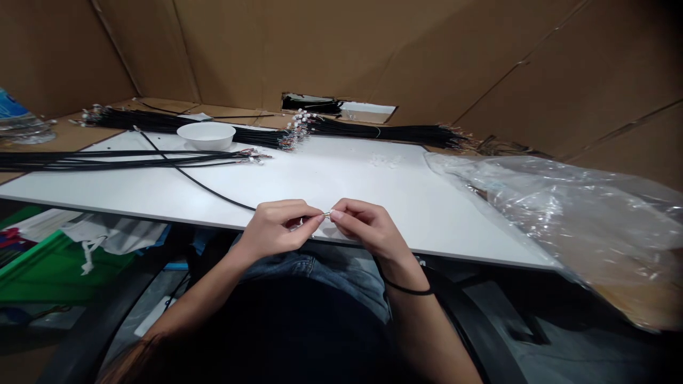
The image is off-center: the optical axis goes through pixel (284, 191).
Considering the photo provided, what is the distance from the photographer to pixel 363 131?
0.51m

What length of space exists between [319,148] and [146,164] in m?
0.38

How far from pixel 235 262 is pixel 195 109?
0.63 meters

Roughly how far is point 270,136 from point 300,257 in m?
0.37

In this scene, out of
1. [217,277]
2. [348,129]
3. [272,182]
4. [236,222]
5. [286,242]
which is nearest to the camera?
[286,242]

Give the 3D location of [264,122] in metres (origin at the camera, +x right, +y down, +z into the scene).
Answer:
(-0.065, -0.296, 0.544)

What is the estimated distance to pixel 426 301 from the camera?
19.0cm

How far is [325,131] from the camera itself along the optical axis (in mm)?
507

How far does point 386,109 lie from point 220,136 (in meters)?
1.04

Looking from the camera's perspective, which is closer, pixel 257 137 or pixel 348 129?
pixel 257 137

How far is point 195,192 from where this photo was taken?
0.27 m

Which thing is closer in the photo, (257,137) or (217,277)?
(217,277)

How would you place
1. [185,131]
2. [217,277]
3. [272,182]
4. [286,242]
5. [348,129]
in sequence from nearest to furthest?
[286,242] → [217,277] → [272,182] → [185,131] → [348,129]

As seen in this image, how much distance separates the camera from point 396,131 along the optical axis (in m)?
0.52

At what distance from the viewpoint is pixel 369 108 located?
3.003 feet

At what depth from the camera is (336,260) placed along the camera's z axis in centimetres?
34.0

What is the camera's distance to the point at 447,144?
520 mm

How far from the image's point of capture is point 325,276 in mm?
317

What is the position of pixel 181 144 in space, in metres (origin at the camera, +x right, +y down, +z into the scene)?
(-0.241, -0.145, 0.393)

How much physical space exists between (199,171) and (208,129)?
0.13m

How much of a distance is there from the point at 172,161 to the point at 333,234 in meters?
0.33

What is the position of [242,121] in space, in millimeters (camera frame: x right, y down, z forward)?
(-130, -287, 523)
